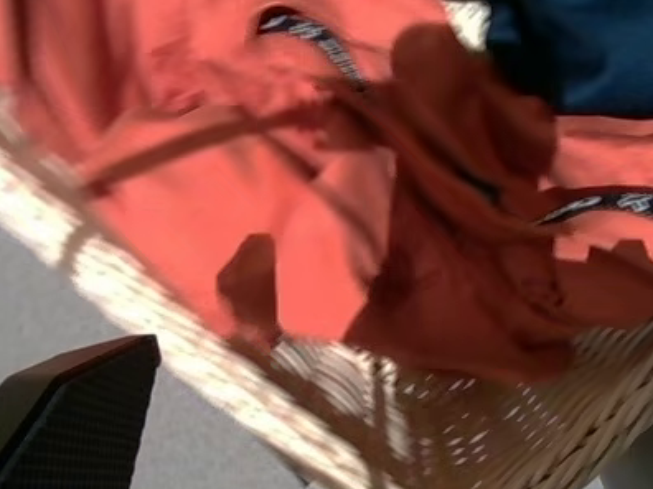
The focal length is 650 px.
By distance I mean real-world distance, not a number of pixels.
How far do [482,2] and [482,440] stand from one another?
0.473ft

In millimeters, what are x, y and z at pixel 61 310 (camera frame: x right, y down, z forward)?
(-264, 67, 655)

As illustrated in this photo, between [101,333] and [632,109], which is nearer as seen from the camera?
[632,109]

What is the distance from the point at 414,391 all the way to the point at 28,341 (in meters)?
0.56

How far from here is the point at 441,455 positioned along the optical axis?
0.676 ft

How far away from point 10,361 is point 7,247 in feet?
0.39

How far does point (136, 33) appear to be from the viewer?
22.0 cm

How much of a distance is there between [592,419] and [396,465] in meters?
0.06

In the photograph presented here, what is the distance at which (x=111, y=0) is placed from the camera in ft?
0.72

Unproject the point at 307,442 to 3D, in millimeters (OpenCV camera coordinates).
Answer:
(-6, 61, 194)

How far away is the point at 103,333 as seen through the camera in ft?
2.12

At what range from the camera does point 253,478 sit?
62.3cm

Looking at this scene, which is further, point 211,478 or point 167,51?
point 211,478

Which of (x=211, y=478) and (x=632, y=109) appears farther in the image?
(x=211, y=478)

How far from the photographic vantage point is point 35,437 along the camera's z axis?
0.07 metres

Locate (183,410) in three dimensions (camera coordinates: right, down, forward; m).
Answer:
(-0.140, 0.165, 0.633)

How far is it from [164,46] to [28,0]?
0.04 meters

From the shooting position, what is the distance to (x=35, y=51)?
0.22 meters

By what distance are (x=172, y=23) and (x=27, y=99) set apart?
0.05 m

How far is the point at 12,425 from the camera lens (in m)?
0.08

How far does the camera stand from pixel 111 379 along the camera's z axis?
0.09 meters
